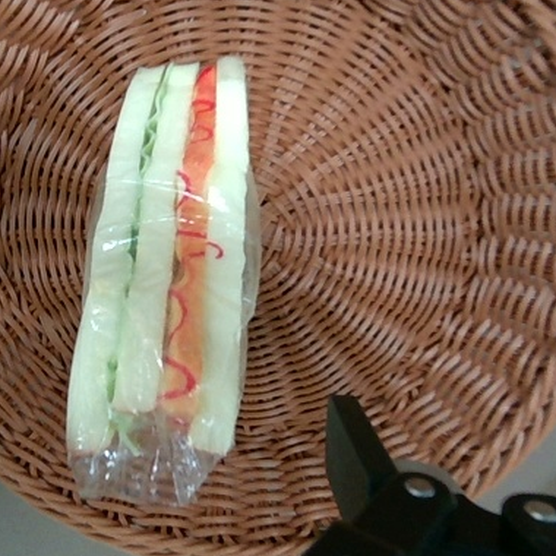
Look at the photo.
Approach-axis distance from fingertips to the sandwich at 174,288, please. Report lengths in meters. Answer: 0.012 meters
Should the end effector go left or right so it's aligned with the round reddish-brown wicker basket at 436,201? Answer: Right
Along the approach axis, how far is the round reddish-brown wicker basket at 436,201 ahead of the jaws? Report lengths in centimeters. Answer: 9.6 centimeters
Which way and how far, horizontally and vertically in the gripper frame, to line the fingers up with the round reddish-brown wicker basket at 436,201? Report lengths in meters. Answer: Right by 0.115 meters, then up by 0.047 meters
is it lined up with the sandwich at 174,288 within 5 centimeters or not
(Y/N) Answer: Y
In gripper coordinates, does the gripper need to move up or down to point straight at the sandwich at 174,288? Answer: Up
